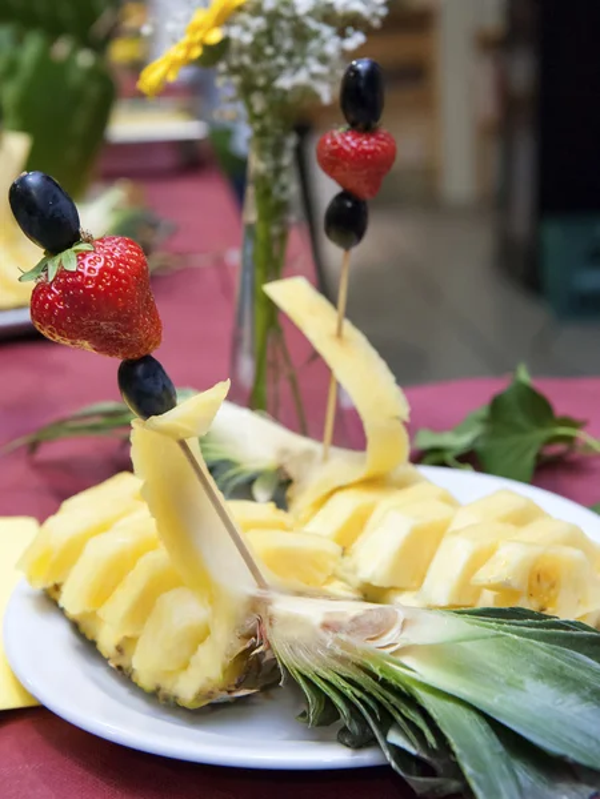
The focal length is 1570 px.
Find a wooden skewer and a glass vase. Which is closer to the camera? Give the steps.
Wooden skewer: pixel (339, 336), depth ≈ 64.8 cm
Glass vase: pixel (263, 266), depth ≈ 73.2 cm
Comparison: 64.8 < 73.2
Answer: wooden skewer
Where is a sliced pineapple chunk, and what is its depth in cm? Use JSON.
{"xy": [358, 386], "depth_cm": 63.7}
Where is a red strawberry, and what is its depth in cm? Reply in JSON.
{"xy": [99, 300], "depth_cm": 48.8}
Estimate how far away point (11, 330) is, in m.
0.955
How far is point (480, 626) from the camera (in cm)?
50.9
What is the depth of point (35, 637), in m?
0.567
